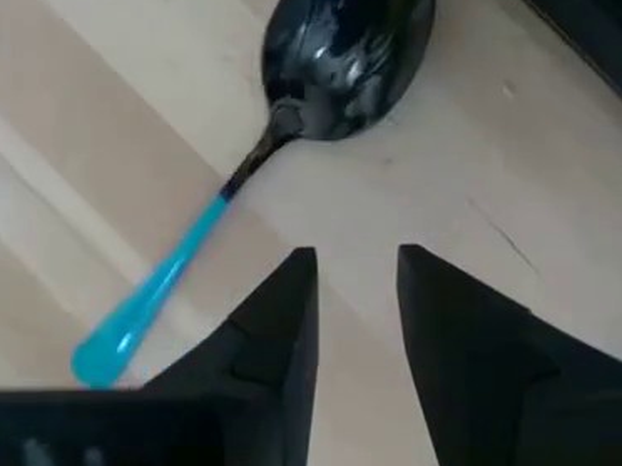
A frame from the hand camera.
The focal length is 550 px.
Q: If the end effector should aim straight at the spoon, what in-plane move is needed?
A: Slide 0.0 inches left and 1.7 inches up.
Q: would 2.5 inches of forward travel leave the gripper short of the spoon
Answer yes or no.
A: No.
